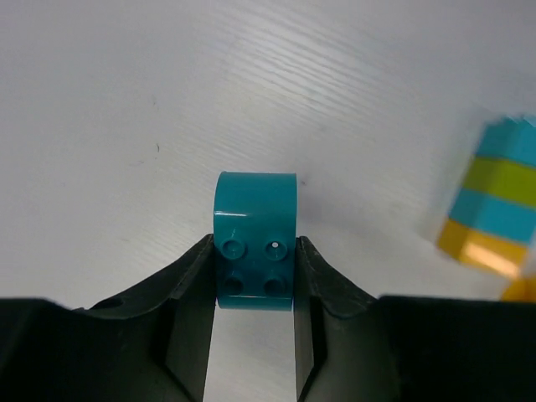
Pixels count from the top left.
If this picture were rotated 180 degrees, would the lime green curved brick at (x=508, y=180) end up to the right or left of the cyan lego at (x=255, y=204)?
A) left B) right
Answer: A
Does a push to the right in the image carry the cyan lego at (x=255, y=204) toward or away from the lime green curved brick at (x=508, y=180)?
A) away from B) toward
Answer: B
